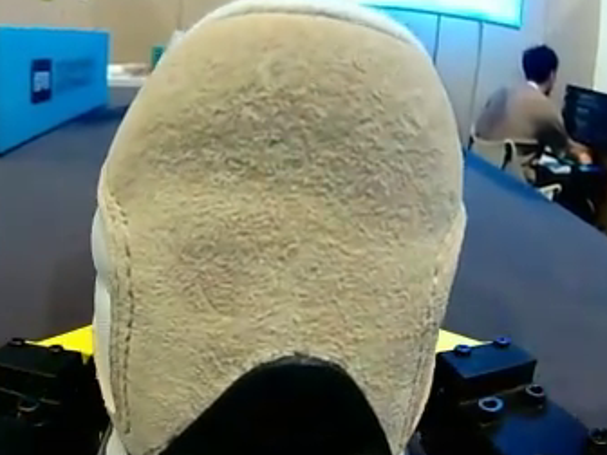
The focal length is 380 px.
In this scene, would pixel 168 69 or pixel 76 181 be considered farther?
pixel 76 181

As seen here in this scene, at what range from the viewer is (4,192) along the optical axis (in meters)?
0.238

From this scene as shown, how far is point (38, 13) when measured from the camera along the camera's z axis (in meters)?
1.756

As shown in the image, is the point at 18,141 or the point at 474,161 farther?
the point at 474,161

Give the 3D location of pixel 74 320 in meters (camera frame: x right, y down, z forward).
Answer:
(-0.100, 0.045, 0.147)

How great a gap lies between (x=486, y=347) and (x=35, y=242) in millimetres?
233

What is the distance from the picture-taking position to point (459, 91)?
1980 millimetres

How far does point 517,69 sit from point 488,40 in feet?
0.871

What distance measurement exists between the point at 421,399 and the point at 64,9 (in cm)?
285.1

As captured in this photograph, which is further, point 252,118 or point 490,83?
point 490,83

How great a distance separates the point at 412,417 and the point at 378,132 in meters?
0.056

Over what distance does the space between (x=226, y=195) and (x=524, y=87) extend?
2.166 meters

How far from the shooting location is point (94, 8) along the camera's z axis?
2.076 metres

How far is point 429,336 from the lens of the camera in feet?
0.217

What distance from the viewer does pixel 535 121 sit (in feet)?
5.430

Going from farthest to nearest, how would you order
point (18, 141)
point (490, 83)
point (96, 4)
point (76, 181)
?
point (96, 4), point (490, 83), point (18, 141), point (76, 181)

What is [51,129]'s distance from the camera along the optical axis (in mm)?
413

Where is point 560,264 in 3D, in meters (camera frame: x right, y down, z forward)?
(0.207, 0.036, 0.256)

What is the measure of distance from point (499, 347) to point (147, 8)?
268.8 cm

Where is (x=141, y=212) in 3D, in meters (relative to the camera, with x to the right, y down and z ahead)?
(-0.025, -0.002, 0.056)

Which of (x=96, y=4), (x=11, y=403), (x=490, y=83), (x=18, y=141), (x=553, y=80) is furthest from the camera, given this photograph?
(x=96, y=4)

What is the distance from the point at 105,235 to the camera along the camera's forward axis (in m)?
0.057

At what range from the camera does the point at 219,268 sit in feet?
0.184
